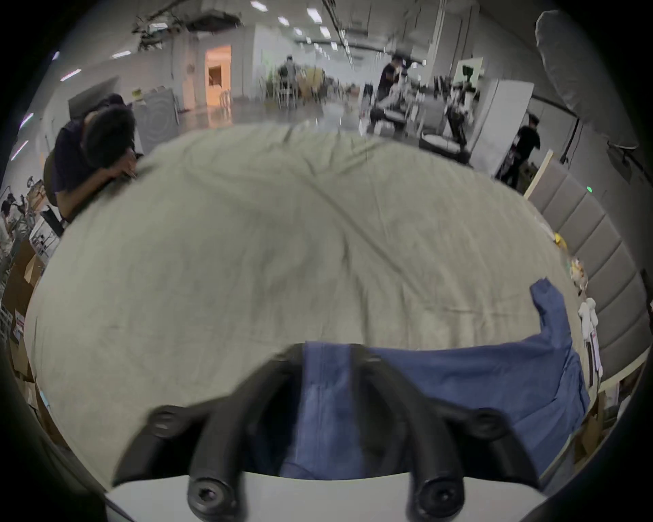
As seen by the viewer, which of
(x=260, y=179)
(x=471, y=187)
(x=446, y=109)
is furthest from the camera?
(x=446, y=109)

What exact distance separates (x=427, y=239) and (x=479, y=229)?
194 millimetres

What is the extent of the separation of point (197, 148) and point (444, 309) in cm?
79.0

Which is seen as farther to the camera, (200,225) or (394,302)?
(200,225)

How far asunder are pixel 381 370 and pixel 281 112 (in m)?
4.69

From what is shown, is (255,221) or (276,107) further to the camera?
(276,107)

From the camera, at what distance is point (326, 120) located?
3.06 metres

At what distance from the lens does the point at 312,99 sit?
4.54 metres

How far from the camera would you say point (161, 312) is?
16.8 cm

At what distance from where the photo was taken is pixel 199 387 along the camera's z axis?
0.431 ft

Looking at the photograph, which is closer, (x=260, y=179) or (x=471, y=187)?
(x=260, y=179)

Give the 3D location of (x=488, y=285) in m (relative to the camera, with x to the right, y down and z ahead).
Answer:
(0.273, 0.040, 0.252)

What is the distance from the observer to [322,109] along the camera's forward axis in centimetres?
377.7

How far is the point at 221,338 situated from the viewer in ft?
0.55

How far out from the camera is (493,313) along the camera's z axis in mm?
218

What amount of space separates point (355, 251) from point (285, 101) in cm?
522.2

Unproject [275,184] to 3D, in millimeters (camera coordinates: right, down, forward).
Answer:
(-100, -151, 348)

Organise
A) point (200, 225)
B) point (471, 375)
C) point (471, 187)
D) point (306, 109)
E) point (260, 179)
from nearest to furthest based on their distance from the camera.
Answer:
point (471, 375), point (200, 225), point (260, 179), point (471, 187), point (306, 109)

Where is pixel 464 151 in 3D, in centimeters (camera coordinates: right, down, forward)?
(179.8, -144.6, 183.9)

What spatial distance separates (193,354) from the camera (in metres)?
0.15

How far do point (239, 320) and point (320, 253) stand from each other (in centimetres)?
12.8

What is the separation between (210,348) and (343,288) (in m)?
0.16

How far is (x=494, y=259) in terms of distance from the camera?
0.977 ft
